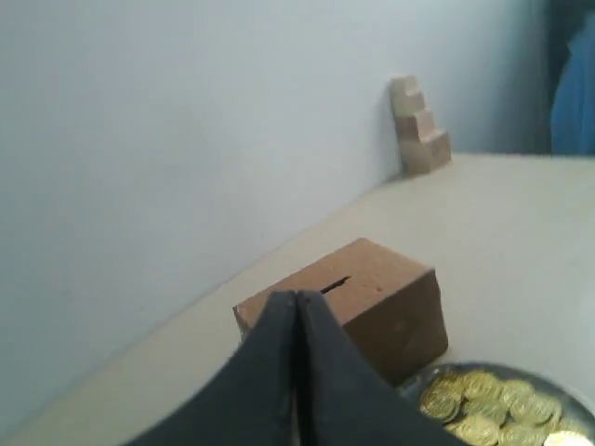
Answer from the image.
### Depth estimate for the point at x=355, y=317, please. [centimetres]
It's about 45.0 centimetres away.

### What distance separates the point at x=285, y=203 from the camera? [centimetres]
The camera is 88.3 centimetres from the point at x=285, y=203.

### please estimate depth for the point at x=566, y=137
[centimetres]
Approximately 186.6 centimetres.

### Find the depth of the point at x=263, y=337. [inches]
3.5 inches from the camera.

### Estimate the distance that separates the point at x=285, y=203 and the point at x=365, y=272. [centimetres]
~38.6 centimetres

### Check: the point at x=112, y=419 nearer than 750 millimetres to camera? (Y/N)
Y

